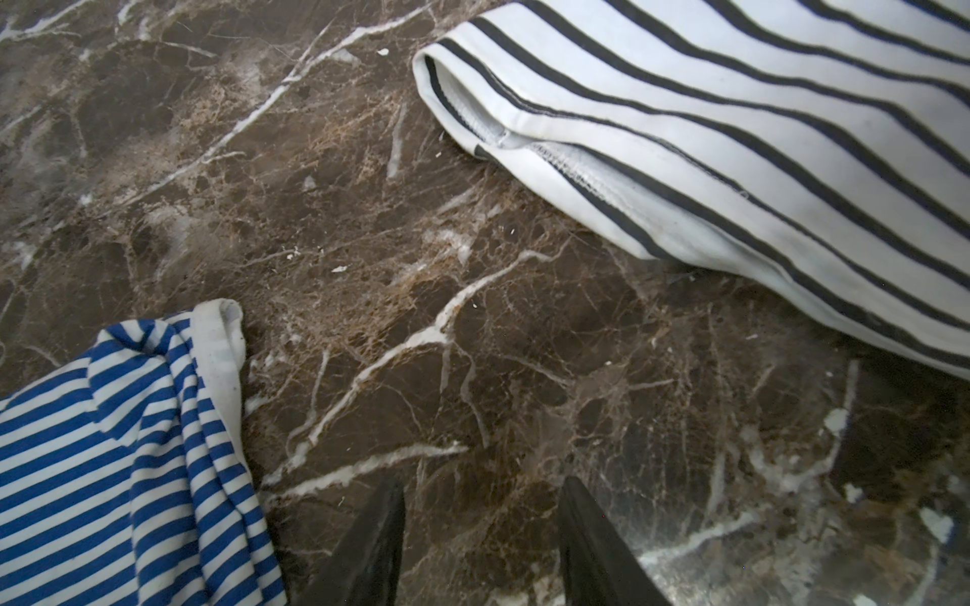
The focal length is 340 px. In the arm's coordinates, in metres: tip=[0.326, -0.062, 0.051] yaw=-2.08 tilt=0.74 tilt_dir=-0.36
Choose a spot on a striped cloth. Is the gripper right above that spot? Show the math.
Striped cloth: pixel (749, 137)
Where the gripper would land: (496, 465)
Gap right in the image ≈ 0.104 m
Gap up in the image ≈ 0.118 m
Image right, in the arm's axes = (cos(yaw), sin(yaw)) = (cos(-2.08), sin(-2.08)) = (-0.487, -0.873)
Image up, in the arm's axes = (-sin(yaw), cos(yaw)) = (0.873, -0.487)
Move = gap right × image right + gap up × image up = 0.104 × (-0.487, -0.873) + 0.118 × (0.873, -0.487) = (0.052, -0.148) m
Goal = tip + move = (0.326, -0.062) + (0.052, -0.148) = (0.378, -0.210) m
Length of the move = √(0.052² + (-0.148)²) = 0.157 m
Lined up (within 0.02 m)? 0.157 ≥ 0.02, so no
